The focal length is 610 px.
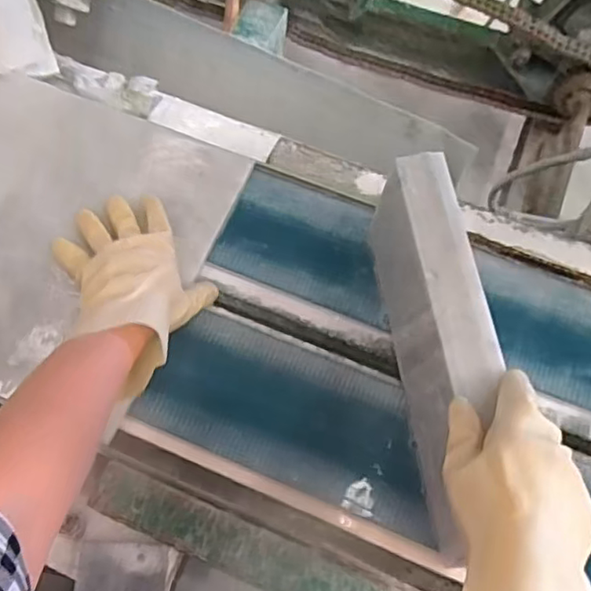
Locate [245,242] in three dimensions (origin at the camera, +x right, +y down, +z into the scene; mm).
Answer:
(-48, -49, 575)

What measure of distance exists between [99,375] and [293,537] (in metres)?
0.20

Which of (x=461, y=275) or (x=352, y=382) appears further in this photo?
(x=352, y=382)

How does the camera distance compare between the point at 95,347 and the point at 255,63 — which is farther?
the point at 255,63

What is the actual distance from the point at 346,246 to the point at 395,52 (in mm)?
1233

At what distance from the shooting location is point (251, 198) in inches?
23.35

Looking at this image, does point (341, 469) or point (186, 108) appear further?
point (186, 108)

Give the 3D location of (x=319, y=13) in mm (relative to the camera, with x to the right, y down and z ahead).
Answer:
(57, -741, 1690)

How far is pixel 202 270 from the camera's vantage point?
551mm

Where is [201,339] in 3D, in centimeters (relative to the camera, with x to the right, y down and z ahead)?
(-8.1, 3.8, 51.3)

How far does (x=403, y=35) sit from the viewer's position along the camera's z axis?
5.314 ft

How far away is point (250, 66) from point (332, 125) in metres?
0.12

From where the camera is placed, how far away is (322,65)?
1.77 meters

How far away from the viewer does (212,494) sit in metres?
0.46

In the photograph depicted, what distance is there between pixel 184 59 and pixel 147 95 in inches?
5.37

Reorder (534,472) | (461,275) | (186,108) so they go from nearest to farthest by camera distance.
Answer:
(534,472)
(461,275)
(186,108)

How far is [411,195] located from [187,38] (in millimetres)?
450

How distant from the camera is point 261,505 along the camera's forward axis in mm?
466

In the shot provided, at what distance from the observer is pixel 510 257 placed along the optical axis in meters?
0.58

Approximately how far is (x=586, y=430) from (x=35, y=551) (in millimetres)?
442

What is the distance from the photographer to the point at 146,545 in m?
0.48

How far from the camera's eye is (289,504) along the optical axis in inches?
18.54

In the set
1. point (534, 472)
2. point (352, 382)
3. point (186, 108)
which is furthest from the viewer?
point (186, 108)
